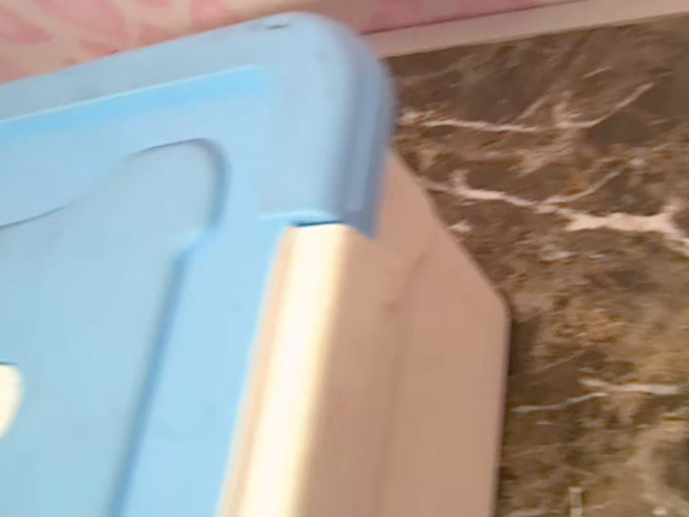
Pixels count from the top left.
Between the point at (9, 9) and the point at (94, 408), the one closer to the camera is the point at (94, 408).
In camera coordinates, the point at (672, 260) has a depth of 29.3cm.
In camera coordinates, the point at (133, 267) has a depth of 22.3cm.
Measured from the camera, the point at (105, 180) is 24.9cm away.
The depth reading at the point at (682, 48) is 33.0cm.
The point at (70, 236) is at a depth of 24.9cm.
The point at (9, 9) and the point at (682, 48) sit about 55.7cm from each other.
